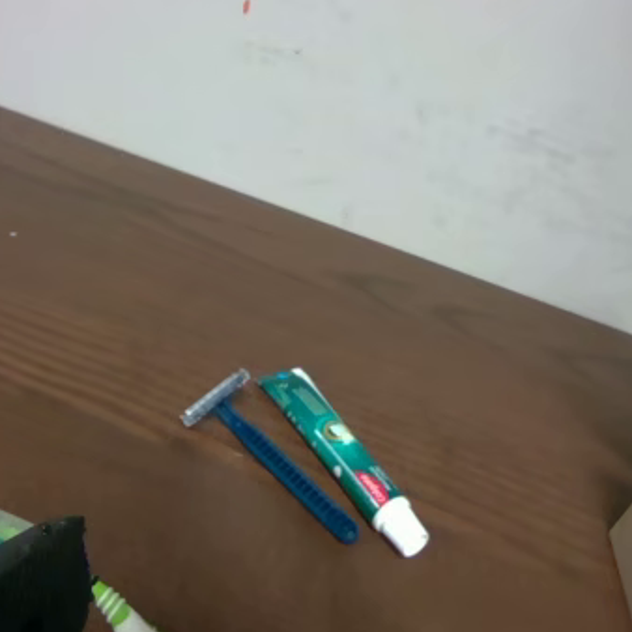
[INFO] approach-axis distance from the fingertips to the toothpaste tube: 18.2 cm.
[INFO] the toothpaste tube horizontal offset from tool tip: Left 0.4 cm.
